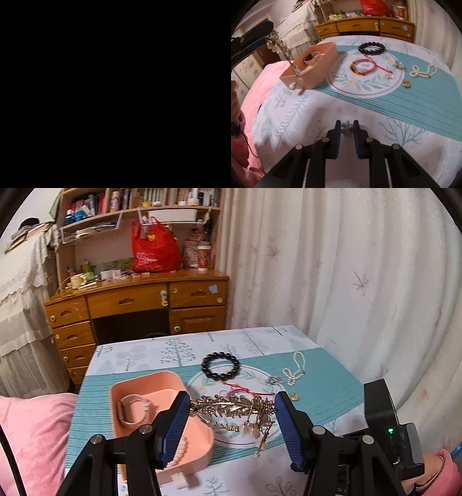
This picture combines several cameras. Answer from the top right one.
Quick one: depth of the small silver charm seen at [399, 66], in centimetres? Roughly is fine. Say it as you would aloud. Eighteen centimetres.
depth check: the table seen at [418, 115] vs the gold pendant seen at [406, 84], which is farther The gold pendant.
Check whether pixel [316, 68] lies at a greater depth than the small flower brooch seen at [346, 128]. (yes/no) Yes.
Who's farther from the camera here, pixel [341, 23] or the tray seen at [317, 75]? Pixel [341, 23].
